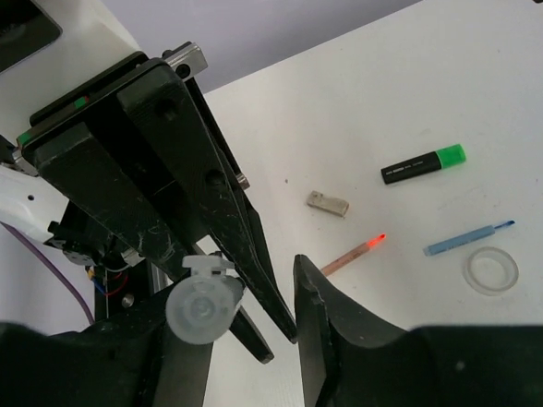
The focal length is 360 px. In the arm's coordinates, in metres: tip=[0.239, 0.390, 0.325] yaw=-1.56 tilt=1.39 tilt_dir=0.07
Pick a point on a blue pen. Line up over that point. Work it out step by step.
Blue pen: pixel (486, 232)
Where the gripper would land: (260, 264)
Gap right in the image ~ 0.181 m
Gap up in the image ~ 0.133 m
Image right, in the arm's axes = (cos(yaw), sin(yaw)) = (cos(-1.56), sin(-1.56)) = (0.011, -1.000)
Image up, in the arm's axes = (-sin(yaw), cos(yaw)) = (1.000, 0.011)
Move = gap right * image right + gap up * image up = 0.181 * (0.011, -1.000) + 0.133 * (1.000, 0.011) = (0.135, -0.180) m
Goal = tip + move = (0.239, 0.390) + (0.135, -0.180) = (0.374, 0.210) m
Length of the move = sqrt(0.135**2 + (-0.180)**2) = 0.225 m
Already lined up (within 0.02 m)? 0.225 >= 0.02, so no
